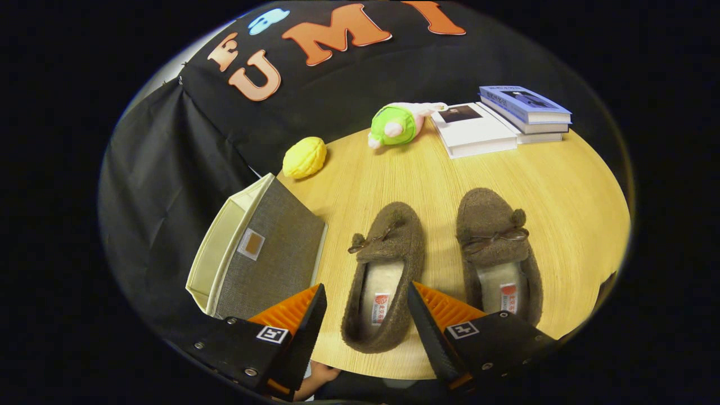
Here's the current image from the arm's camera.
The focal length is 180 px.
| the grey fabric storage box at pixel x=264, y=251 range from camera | 21.9 centimeters. |
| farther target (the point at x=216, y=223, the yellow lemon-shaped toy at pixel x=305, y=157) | The yellow lemon-shaped toy at pixel x=305, y=157. |
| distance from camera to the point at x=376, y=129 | 42.2 centimeters. |
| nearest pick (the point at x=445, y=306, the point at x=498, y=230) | The point at x=445, y=306. |
